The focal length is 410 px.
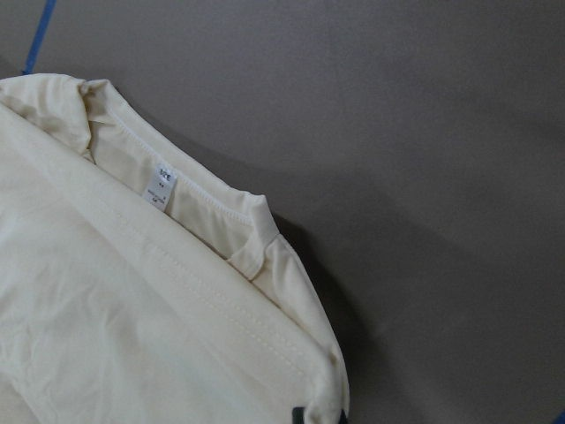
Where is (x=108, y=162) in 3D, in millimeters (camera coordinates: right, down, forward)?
(-118, -32, 275)

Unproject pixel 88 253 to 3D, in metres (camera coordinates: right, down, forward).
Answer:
(-0.134, 0.030, 0.280)

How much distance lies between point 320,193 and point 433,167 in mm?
56

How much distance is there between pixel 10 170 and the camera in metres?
0.32

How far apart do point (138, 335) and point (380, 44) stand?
0.721 feet

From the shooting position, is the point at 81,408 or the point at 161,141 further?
the point at 81,408

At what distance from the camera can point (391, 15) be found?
19.3 centimetres

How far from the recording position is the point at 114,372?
265 millimetres

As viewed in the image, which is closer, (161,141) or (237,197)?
(237,197)

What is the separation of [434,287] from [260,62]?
0.15m

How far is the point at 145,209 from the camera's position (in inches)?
9.58

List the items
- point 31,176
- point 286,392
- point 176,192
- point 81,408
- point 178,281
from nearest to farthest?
point 286,392
point 178,281
point 176,192
point 81,408
point 31,176

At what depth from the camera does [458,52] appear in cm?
18.1

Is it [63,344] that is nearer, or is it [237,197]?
[237,197]

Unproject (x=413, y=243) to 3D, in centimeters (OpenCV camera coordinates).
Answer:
(6.1, 1.5, 19.2)

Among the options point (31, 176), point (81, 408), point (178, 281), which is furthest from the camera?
point (31, 176)

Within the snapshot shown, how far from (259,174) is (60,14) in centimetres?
20.2

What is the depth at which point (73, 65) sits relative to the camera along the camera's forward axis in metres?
0.29

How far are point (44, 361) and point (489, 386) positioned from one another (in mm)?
294

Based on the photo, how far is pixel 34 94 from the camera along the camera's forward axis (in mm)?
293

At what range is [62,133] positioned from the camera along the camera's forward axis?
0.29 metres

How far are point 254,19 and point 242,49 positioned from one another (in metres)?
0.02

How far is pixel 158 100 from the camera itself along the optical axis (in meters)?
0.26
